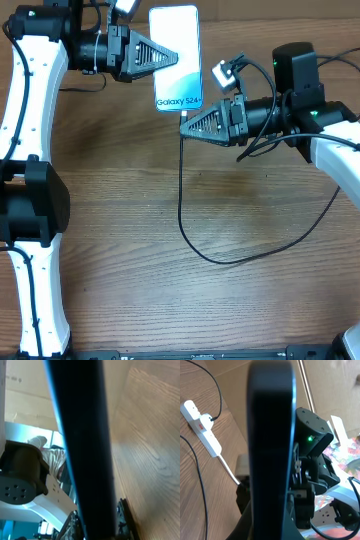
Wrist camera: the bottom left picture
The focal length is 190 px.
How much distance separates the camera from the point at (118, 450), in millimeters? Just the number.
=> 769
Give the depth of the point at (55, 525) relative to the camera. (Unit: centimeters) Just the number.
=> 38.5
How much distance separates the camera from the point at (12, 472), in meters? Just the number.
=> 0.273
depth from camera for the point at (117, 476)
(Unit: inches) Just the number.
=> 28.7
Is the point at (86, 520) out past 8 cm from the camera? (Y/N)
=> N
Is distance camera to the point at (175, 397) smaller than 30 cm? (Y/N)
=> N
